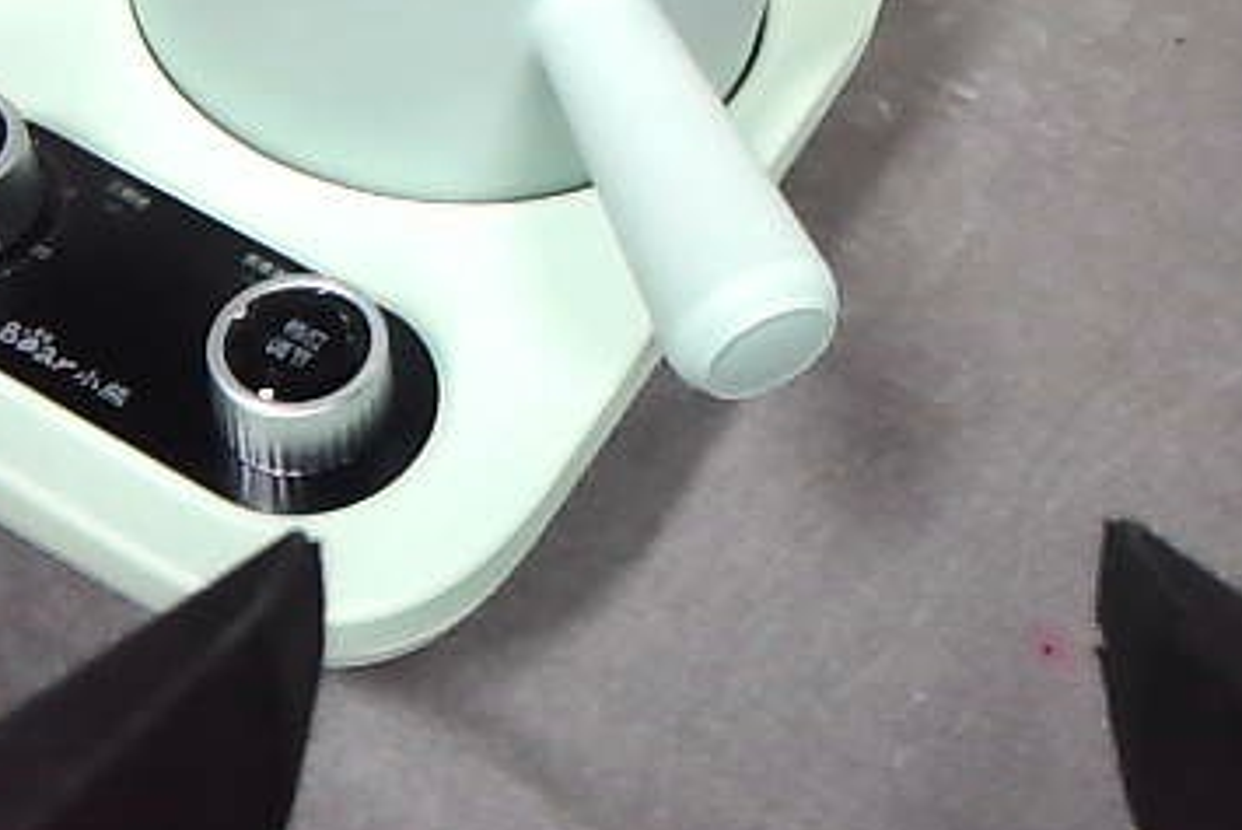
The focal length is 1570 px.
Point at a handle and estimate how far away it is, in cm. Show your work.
Position in the image: (739, 292)
Edge pixels: (608, 215), (742, 148)
Size in pixels = √((742 - 608)² + (215 - 148)²) = 150 px
Actual size ≈ 2.6 cm
Distance = focal length · actual size / size in pixels = 1570 · 2.6 / 150 = 27.2 cm
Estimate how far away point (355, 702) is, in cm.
32.7
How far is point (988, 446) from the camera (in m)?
0.391
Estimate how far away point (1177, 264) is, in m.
0.439
